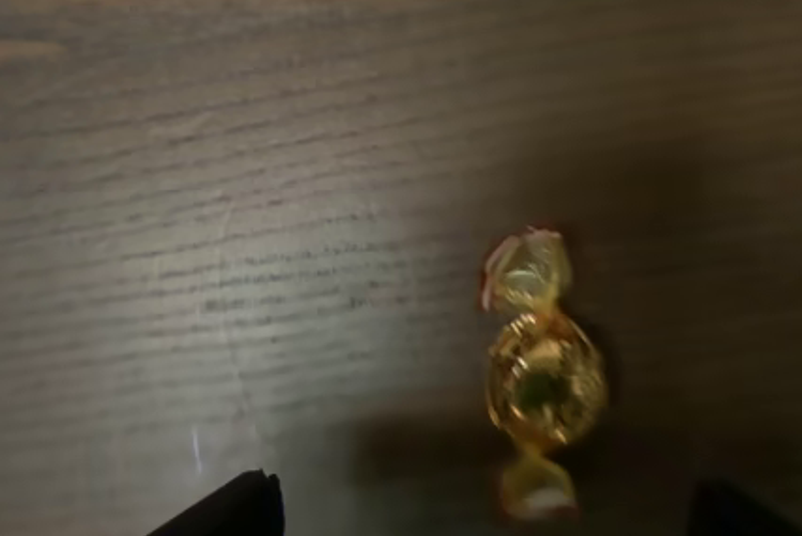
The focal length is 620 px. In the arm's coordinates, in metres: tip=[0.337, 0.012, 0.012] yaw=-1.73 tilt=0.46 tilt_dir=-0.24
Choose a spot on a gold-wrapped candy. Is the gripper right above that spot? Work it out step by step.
Gold-wrapped candy: at (547, 386)
Going straight down, the gripper lands at: (490, 435)
Gap right in the picture: about 0.010 m
Gap up in the picture: about 0.012 m
Picture right, in the arm's axes = (cos(yaw), sin(yaw)) = (cos(-1.73), sin(-1.73)) = (-0.159, -0.987)
Picture up, in the arm's axes = (-sin(yaw), cos(yaw)) = (0.987, -0.159)
Move = gap right * picture right + gap up * picture up = 0.010 * (-0.159, -0.987) + 0.012 * (0.987, -0.159) = (0.010, -0.012) m
Target = tip + move = (0.337, 0.012) + (0.010, -0.012) = (0.347, 0.000) m
Length of the move = sqrt(0.010^2 + (-0.012)^2) = 0.016 m
Lined up (within 0.02 m)? 0.016 < 0.02, so yes
